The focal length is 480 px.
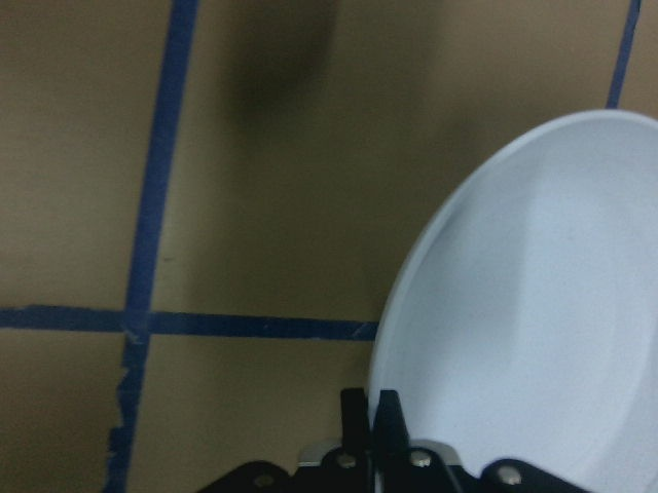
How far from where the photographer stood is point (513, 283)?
19.8 cm

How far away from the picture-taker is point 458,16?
0.776 feet

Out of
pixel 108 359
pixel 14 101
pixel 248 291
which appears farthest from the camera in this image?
pixel 248 291

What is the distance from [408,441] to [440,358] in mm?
72

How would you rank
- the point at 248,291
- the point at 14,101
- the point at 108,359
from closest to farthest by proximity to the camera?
1. the point at 14,101
2. the point at 108,359
3. the point at 248,291

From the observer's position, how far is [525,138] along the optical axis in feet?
0.560

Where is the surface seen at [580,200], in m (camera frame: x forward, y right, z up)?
(0.193, 0.100, 0.019)

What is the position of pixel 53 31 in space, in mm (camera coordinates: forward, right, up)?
(174, -102, 80)

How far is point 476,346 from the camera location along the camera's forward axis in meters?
0.198

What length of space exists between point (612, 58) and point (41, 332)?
0.327 meters

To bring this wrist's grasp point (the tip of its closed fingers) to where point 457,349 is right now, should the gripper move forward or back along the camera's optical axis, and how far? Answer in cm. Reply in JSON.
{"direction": "forward", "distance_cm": 3.5}

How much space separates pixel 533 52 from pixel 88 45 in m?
0.217

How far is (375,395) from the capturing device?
151mm

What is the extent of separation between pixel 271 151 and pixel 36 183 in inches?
3.67

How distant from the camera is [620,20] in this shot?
27.7 cm

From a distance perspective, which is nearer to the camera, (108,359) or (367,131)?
(108,359)

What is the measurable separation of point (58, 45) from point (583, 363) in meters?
0.258

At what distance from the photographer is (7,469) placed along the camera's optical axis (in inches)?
7.43

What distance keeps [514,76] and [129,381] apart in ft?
0.794

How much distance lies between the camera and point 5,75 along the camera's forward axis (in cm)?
17.2

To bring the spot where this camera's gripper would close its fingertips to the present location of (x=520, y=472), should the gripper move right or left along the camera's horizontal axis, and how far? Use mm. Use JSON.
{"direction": "right", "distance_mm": 29}

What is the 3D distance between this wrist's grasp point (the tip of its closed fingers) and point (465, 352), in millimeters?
58

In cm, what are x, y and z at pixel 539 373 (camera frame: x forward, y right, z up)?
(21.3, 9.3, -5.6)

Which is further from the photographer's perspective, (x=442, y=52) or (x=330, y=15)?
(x=442, y=52)

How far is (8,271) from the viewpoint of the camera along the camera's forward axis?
0.597ft

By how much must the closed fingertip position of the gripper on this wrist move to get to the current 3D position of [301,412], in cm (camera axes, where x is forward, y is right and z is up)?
(7.9, -2.7, -2.5)

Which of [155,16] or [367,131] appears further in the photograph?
[367,131]
